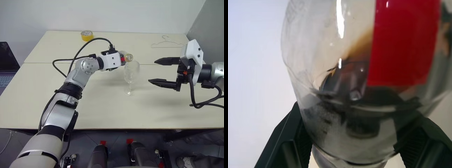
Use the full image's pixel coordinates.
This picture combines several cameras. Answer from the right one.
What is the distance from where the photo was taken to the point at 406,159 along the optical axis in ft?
0.248

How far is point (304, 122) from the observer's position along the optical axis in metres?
0.068

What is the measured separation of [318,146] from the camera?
0.070m

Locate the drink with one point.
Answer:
(368, 94)

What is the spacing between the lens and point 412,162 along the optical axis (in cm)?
7.0

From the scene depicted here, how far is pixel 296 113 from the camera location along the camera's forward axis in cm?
7.1

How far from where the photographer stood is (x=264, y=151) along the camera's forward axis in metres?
0.059

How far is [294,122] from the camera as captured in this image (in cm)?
6.6

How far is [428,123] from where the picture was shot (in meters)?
0.074
